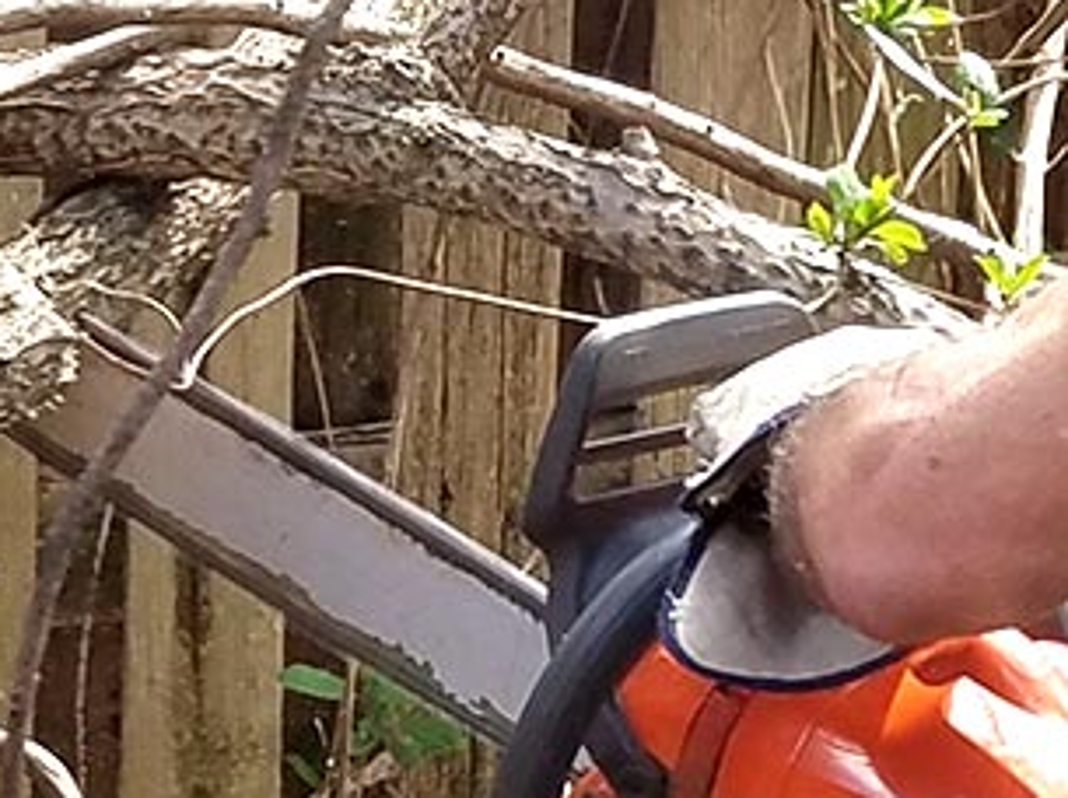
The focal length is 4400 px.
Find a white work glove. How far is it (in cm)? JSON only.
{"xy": [740, 533], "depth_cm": 158.5}
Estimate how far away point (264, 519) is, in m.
1.832
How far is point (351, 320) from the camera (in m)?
2.440
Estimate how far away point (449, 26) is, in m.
1.881
